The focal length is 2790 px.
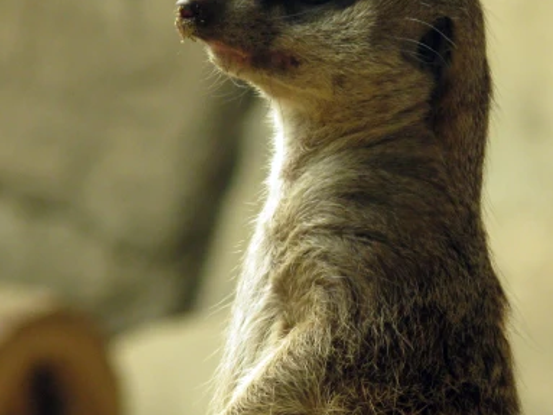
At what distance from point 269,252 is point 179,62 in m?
8.46

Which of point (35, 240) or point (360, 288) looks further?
point (35, 240)

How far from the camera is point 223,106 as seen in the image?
12786 mm

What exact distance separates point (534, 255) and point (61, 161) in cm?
301

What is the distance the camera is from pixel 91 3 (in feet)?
41.6

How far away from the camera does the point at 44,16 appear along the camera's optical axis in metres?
12.7

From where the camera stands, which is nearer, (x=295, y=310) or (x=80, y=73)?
(x=295, y=310)

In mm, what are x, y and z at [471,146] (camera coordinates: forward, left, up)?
(4451, -311, 97)

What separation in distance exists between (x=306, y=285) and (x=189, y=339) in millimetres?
8032

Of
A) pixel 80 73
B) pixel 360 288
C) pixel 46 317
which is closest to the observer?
pixel 360 288

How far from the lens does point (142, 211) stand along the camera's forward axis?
506 inches

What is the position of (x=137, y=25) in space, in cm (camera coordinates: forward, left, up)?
(1267, 63, 82)

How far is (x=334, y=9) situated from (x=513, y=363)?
2.16 ft

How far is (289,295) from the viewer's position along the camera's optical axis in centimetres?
413

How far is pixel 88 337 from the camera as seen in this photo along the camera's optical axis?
416 inches

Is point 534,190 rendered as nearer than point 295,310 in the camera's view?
No

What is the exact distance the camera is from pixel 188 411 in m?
11.6

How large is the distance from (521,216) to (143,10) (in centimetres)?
265

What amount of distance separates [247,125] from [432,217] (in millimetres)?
8761

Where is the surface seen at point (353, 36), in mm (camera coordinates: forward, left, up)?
(4242, -116, 259)

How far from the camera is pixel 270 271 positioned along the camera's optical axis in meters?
4.24

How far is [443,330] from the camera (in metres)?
4.07

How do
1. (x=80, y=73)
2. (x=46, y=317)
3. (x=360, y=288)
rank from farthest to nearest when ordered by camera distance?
(x=80, y=73) → (x=46, y=317) → (x=360, y=288)
